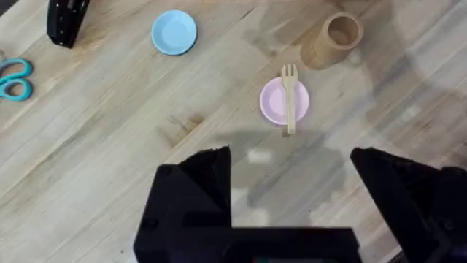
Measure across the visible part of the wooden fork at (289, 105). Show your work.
Actual size ≈ 11.7 cm
Edges: (289, 64), (289, 134)
Apparent size = 134 − 64 = 70 px
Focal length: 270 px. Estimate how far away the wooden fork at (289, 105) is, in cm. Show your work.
Distance = focal length × actual size ÷ apparent size = 270 × 11.7 ÷ 70 = 45.1 cm
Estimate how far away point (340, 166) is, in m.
0.427
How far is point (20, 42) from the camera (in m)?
0.487
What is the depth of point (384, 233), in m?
0.415
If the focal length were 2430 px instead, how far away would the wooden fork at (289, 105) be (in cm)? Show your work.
Distance = focal length × actual size ÷ apparent size = 2430 × 11.7 ÷ 70 = 406.2 cm
